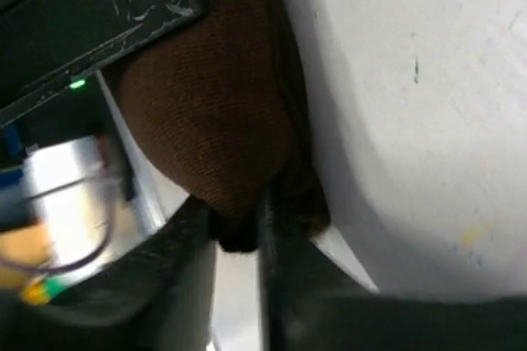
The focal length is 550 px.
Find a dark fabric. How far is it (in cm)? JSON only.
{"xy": [211, 98], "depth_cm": 12.8}
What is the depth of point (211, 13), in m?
0.12
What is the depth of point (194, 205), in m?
0.12
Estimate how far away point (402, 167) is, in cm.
11.1
